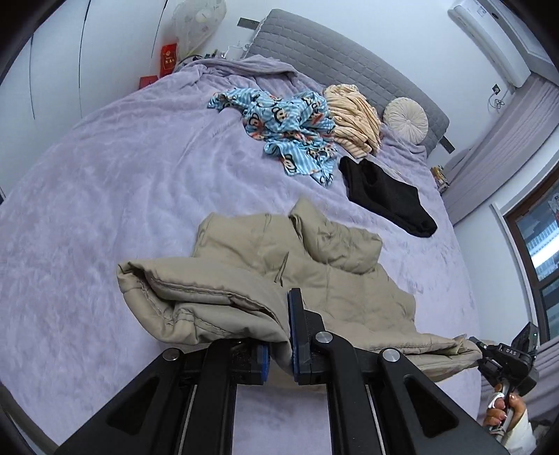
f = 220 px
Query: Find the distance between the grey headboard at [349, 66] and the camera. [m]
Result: Around 1.074 m.
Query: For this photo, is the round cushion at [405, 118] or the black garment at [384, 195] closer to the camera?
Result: It's the black garment.
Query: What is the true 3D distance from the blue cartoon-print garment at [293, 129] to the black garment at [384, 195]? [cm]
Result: roughly 37.7 cm
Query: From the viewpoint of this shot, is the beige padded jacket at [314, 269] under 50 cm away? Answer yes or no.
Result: Yes
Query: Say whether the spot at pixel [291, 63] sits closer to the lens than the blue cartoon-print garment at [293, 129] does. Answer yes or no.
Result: No
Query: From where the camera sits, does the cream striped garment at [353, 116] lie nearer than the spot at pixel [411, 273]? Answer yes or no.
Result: No
